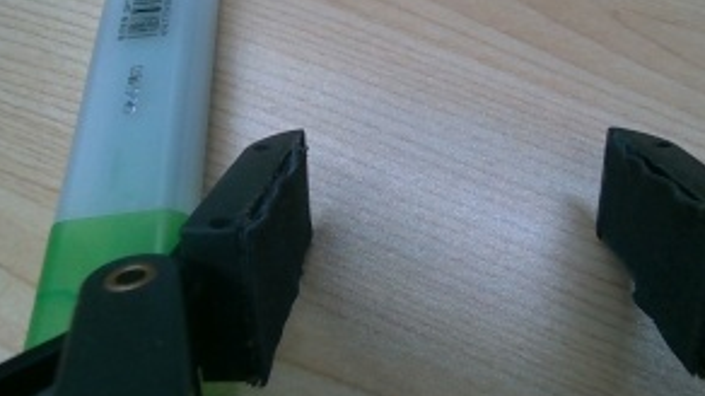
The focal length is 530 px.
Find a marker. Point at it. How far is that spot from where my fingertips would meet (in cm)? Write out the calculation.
Where the fingertips would meet: pixel (451, 158), depth ≈ 11.2 cm
Marker: pixel (133, 172), depth ≈ 9.6 cm
Forward = object depth − fingertip depth = 9.6 − 11.2 = -1.6 cm
Right of the fingertips ≈ -5.9 cm
Down from the fingertips ≈ 0.2 cm
Straight-line distance = √(forward² + right² + down²) = √((-1.6)² + (-5.9)² + 0.2²) = 6.1 cm
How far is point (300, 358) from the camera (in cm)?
9.5
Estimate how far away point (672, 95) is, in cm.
12.4
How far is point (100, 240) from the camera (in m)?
0.089
